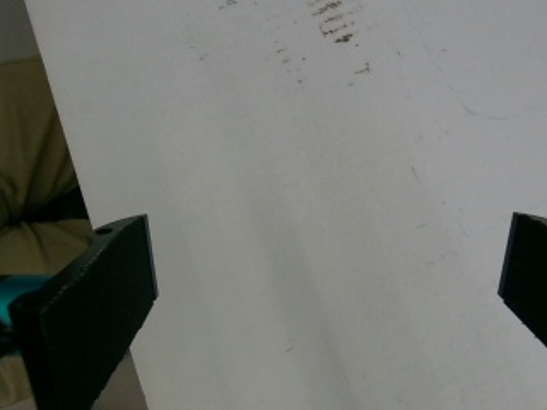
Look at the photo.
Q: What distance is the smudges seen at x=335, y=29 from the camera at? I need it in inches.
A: 12.1 in
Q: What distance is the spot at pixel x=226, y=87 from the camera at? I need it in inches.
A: 11.6 in
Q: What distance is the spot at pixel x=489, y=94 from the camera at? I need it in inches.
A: 11.5 in
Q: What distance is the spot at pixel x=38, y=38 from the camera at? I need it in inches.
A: 12.1 in
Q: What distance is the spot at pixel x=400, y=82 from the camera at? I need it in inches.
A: 11.6 in
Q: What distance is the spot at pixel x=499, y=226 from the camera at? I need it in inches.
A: 10.6 in
